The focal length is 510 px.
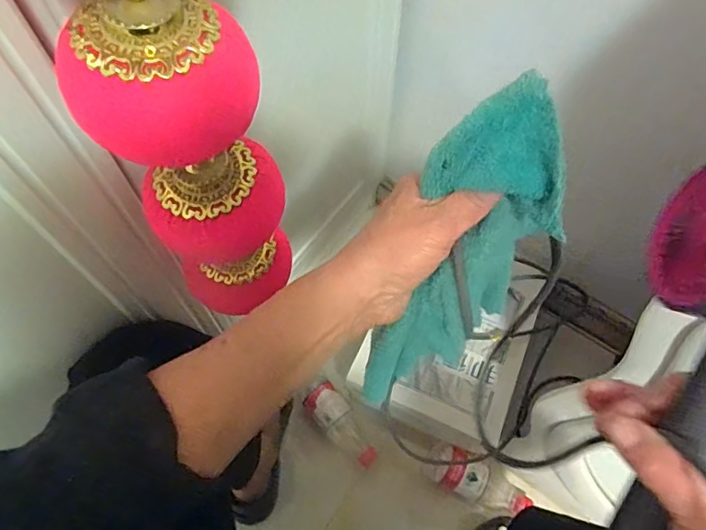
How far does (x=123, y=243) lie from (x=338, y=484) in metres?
0.576

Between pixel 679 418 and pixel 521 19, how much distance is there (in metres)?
0.470

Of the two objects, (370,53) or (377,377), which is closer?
(377,377)

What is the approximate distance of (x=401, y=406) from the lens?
790 mm

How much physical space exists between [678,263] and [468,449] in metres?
0.622

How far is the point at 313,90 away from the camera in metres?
0.616

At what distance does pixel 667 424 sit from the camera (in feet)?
0.866

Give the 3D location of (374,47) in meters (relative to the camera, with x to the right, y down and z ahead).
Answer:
(0.029, -0.287, 0.665)

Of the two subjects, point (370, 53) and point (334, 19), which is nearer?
point (334, 19)

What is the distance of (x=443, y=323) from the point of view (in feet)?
1.026

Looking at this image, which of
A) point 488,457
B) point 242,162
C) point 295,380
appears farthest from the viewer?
point 488,457

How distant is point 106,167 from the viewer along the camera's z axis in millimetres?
380

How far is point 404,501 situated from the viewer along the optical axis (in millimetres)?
829

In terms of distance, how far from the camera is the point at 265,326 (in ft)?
0.948

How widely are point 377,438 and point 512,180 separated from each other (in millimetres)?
670

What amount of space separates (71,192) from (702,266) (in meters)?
0.390

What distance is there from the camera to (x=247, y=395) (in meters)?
0.296

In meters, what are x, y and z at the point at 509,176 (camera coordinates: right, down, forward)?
(0.087, -0.049, 0.280)

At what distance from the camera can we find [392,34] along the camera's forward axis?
2.242 feet

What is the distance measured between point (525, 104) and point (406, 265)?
107mm

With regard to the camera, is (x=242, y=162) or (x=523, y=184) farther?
(x=242, y=162)

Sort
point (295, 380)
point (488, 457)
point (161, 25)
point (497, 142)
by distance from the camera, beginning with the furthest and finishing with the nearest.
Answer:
point (488, 457), point (295, 380), point (497, 142), point (161, 25)

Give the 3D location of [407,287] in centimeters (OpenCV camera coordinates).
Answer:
(3.3, 1.4, 30.1)
